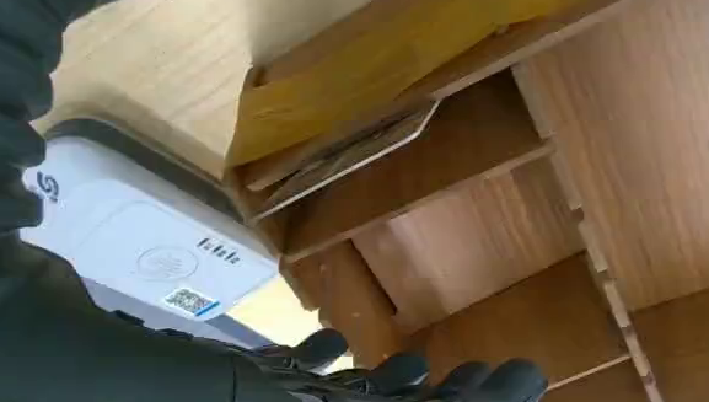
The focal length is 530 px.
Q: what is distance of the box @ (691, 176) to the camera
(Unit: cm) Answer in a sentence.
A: The camera is separated from the box @ (691, 176) by 19.4 cm.
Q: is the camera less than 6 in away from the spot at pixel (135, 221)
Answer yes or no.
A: no
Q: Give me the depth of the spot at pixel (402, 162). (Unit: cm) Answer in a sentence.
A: The depth of the spot at pixel (402, 162) is 18.4 cm.
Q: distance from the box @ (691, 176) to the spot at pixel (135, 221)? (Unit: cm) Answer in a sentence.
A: The 3D distance between the box @ (691, 176) and the spot at pixel (135, 221) comes to 23.8 cm.
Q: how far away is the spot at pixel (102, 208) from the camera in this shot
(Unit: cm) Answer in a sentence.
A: The depth of the spot at pixel (102, 208) is 24.7 cm.
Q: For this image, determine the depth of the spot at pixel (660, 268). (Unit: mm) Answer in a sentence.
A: The range from the camera to the spot at pixel (660, 268) is 216 mm.
